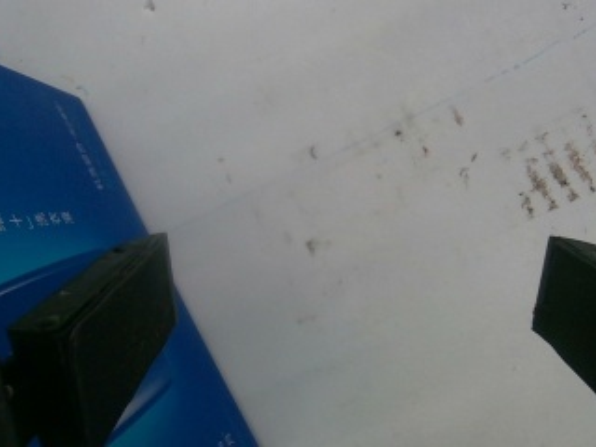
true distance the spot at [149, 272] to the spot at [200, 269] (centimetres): 14.6
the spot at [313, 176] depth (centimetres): 22.1
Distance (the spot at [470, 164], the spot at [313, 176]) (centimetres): 8.4
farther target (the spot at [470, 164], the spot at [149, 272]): spot at [470, 164]
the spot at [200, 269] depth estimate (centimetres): 23.1
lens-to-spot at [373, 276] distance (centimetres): 22.2
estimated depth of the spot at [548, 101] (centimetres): 20.6
